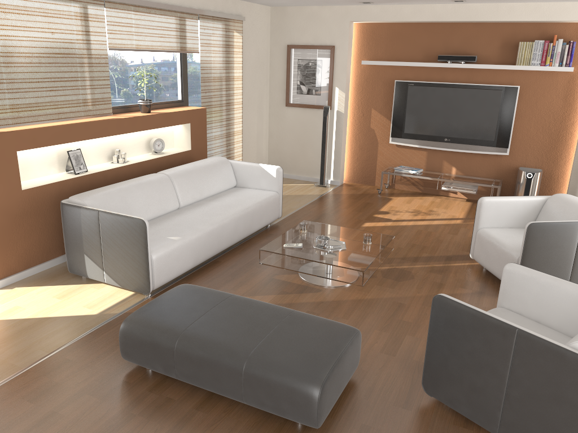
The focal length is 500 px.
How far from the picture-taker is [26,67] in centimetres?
398

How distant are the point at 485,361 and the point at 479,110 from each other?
16.0 ft

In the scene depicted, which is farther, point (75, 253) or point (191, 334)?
point (75, 253)

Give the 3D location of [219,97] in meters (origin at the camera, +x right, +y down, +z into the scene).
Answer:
(-0.90, -1.54, 6.45)

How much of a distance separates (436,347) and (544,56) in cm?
482

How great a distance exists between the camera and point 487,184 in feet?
21.1

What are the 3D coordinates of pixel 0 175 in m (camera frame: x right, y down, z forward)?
(-2.21, -0.32, 3.84)

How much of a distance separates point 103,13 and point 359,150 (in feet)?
13.6

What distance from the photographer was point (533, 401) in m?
2.29

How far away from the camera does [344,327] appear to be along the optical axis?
289cm

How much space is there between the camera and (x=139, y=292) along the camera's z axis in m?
3.85

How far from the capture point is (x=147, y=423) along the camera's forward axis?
8.41ft

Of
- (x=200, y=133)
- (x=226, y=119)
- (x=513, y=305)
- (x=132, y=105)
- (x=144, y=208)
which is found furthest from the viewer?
(x=226, y=119)

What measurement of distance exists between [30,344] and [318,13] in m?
5.66

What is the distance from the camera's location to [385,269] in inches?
179

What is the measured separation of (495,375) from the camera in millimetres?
2419

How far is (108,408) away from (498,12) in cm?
598

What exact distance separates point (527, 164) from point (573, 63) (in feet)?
4.31

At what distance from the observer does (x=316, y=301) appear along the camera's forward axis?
12.8 feet

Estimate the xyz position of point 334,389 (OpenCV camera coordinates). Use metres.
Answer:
(0.23, 0.89, 2.58)

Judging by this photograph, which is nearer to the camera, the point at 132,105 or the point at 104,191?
the point at 104,191

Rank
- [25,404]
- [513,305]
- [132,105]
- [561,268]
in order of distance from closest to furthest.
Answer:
[25,404] < [513,305] < [561,268] < [132,105]

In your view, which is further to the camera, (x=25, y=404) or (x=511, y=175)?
(x=511, y=175)
